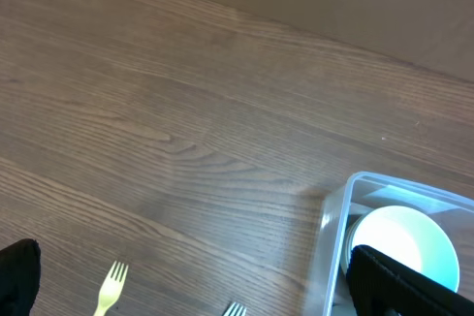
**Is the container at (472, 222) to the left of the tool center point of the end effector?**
no

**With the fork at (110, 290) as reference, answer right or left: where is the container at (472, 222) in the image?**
right

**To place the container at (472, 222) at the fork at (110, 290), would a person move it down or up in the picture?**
down

